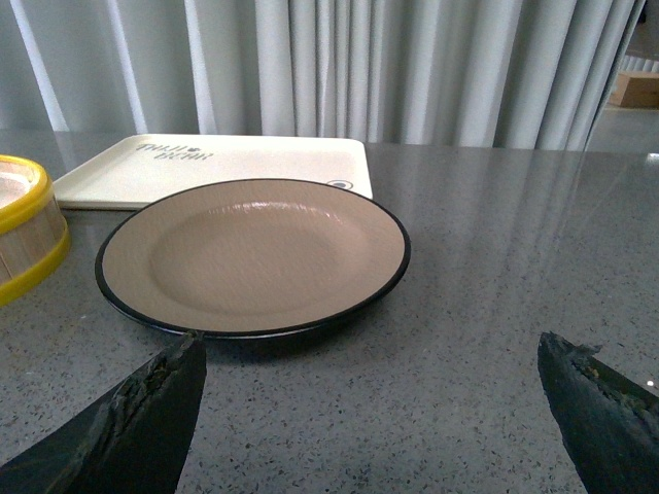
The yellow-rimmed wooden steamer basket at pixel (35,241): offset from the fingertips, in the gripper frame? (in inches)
left 9.6in / down 3.4in / forward 8.2in
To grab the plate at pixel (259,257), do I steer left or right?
left
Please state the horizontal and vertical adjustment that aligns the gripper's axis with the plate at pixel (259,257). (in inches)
left 2.6in / down 3.9in
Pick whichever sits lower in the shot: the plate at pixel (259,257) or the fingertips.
the fingertips
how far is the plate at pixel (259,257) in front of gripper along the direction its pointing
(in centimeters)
about 20.8cm
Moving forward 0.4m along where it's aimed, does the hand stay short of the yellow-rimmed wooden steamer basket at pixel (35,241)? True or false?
false
